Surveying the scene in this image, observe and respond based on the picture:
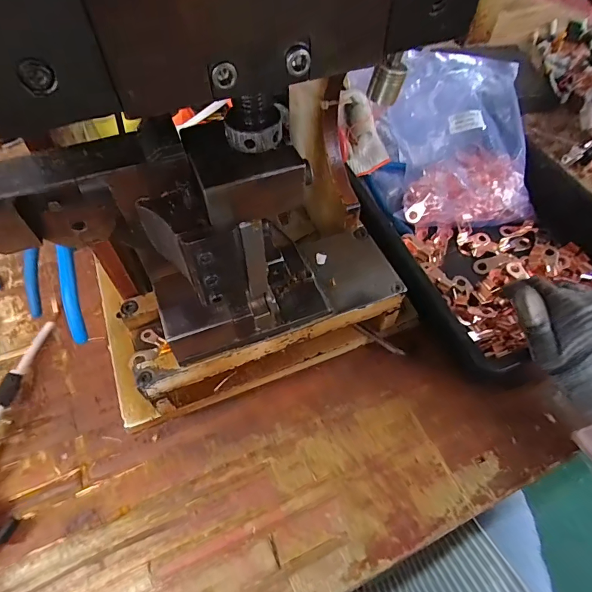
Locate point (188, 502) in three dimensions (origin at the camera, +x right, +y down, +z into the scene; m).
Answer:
(-0.092, 0.177, 0.349)

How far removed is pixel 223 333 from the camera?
316 millimetres

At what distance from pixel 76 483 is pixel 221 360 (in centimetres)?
17.3

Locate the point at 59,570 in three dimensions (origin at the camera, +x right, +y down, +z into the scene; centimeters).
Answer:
(-18.6, 21.6, 32.0)

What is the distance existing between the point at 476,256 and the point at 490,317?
95 millimetres

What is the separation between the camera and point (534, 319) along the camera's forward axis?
333mm

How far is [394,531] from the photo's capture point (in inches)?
13.16

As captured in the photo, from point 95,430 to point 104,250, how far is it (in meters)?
0.174

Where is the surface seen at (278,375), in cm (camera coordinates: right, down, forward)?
(-1.7, 7.9, 40.4)

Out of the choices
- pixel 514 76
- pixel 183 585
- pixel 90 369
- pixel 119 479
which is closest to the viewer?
pixel 183 585

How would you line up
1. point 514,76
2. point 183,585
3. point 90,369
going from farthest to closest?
point 514,76 → point 90,369 → point 183,585

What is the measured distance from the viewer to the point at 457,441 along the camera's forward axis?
375 millimetres

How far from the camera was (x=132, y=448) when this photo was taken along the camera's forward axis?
1.220ft

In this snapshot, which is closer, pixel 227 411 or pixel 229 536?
pixel 229 536

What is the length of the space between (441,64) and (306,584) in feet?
1.985

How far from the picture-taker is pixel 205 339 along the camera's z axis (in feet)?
1.026

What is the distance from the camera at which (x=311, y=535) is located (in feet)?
1.099

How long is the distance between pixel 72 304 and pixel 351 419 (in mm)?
265

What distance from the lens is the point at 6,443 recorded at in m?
0.372

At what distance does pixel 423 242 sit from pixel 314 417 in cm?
24.9

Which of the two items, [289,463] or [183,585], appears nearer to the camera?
[183,585]

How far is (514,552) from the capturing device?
473 mm

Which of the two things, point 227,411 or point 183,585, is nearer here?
point 183,585
